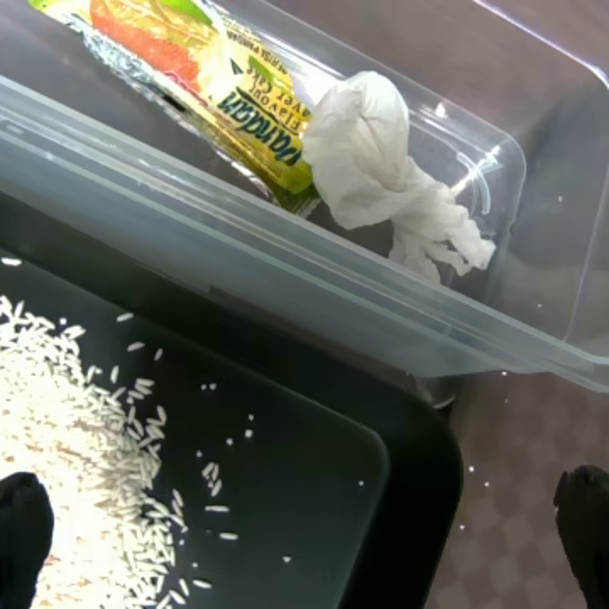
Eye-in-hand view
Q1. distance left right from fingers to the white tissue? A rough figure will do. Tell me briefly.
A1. It's 0.03 metres to the right.

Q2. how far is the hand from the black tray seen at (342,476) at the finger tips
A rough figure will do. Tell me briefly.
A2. Roughly 0.13 metres.

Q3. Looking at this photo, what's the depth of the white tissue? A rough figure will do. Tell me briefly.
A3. Its depth is about 0.19 metres.

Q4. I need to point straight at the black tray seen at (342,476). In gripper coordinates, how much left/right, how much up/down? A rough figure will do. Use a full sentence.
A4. It's 0.02 metres to the right and 0.08 metres down in the gripper's frame.

